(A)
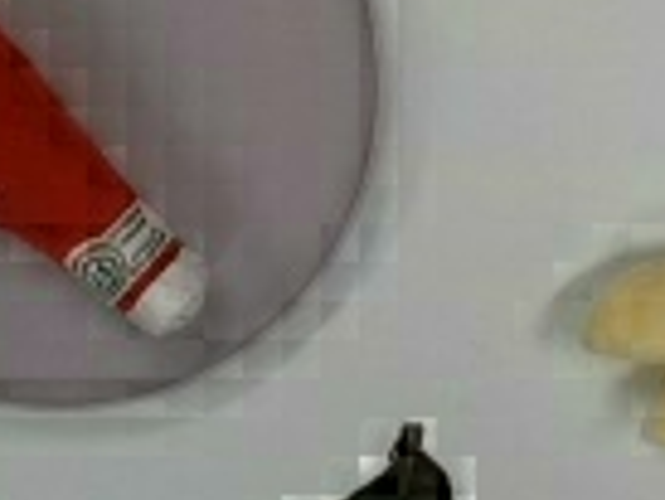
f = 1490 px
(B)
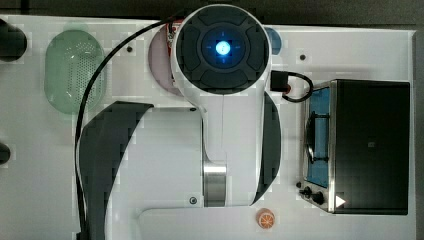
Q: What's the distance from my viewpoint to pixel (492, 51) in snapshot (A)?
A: 58.9 centimeters.
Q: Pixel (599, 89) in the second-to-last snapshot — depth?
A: 58.4 centimeters.
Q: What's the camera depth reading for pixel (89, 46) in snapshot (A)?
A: 56.9 centimeters.
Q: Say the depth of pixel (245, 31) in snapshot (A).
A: 57.0 centimeters.
